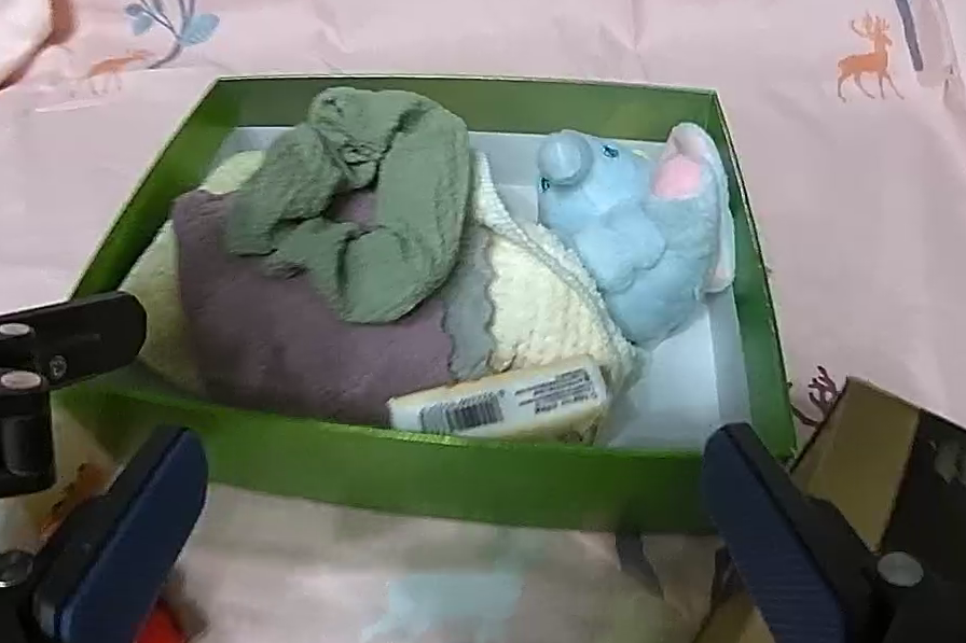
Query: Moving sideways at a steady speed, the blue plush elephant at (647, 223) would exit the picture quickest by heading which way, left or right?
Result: right
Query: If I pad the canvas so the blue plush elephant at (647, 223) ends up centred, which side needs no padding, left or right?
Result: left
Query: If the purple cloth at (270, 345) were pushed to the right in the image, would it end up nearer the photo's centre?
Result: yes
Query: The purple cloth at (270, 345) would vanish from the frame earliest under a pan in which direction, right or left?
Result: right
